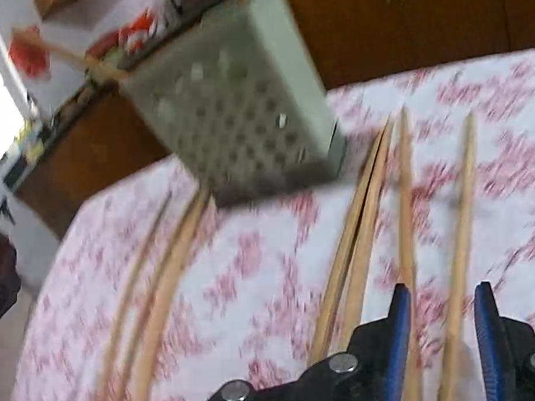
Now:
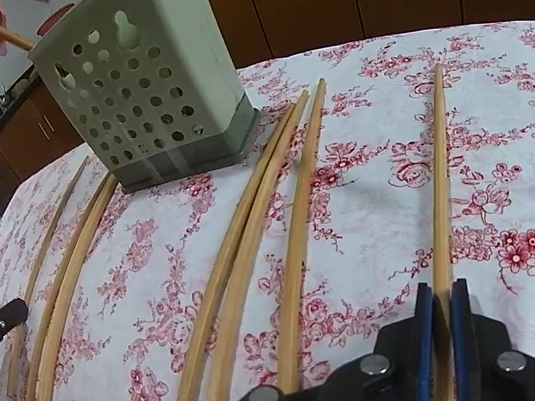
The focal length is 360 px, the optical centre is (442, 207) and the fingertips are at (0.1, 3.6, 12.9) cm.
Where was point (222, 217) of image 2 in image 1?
[331, 228]
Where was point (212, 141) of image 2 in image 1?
[313, 163]
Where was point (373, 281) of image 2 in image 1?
[473, 276]
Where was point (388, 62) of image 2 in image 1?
[460, 90]
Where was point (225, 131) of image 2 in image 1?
[325, 154]
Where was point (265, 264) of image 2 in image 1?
[379, 266]
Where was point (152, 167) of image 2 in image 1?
[250, 186]
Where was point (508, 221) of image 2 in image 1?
out of view
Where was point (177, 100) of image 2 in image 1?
[281, 127]
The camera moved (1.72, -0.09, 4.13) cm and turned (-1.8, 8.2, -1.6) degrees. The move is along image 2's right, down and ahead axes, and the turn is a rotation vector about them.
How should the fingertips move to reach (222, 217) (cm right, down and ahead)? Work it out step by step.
In image 1: (331, 228)
Lens distortion: too large to triangulate
Depth ≈ 17.1 cm
Right of the camera ≈ -12.1 cm
Down from the camera ≈ 0.5 cm
Offset = (right, down, depth) - fingertips = (-12.1, 0.5, 17.1) - (0.1, 3.6, 12.9) = (-12.2, -3.1, 4.2) cm
Between the fingers? no
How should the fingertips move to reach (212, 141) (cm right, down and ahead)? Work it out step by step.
In image 1: (313, 163)
Lens distortion: too large to triangulate
Depth ≈ 18.7 cm
Right of the camera ≈ -14.2 cm
Down from the camera ≈ -4.1 cm
Offset = (right, down, depth) - fingertips = (-14.2, -4.1, 18.7) - (0.1, 3.6, 12.9) = (-14.3, -7.7, 5.8) cm
Between the fingers? no
